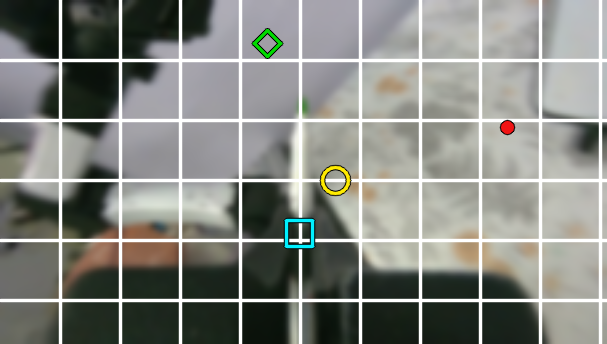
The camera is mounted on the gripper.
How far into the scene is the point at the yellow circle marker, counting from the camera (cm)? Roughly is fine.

57

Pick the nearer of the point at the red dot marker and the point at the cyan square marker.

point at the cyan square marker

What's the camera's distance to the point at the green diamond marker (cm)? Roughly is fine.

66

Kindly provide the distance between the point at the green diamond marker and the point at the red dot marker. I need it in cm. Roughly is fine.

49

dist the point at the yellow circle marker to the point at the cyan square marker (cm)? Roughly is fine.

46

